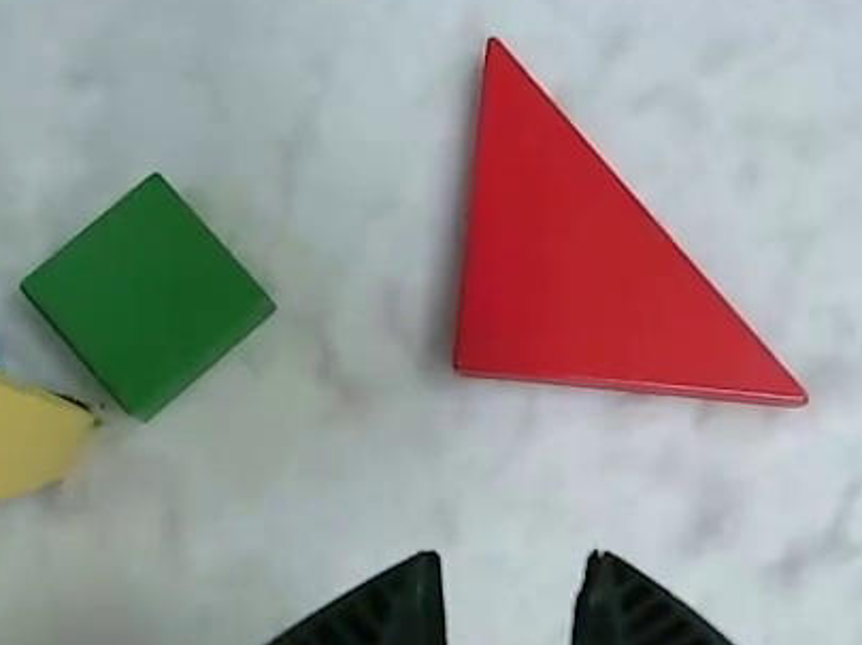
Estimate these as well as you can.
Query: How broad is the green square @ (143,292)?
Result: Best guess: 3.4 centimeters.
